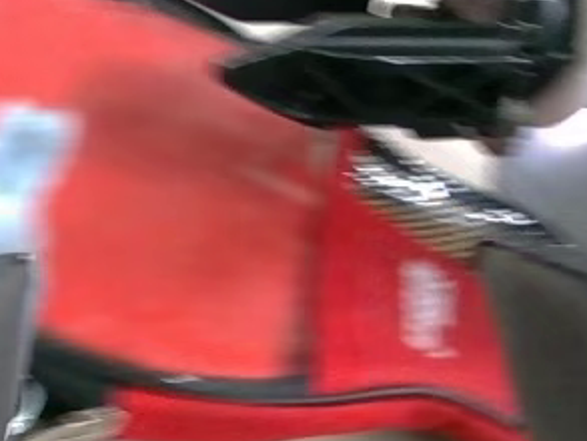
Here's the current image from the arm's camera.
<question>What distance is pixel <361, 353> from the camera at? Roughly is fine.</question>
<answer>0.22 meters</answer>
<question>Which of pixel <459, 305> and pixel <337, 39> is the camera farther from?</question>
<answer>pixel <459, 305></answer>
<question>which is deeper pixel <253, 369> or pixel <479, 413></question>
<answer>pixel <479, 413></answer>
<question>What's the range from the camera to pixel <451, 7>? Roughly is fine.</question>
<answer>0.22 meters</answer>
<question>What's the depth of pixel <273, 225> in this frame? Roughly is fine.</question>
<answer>0.24 meters</answer>
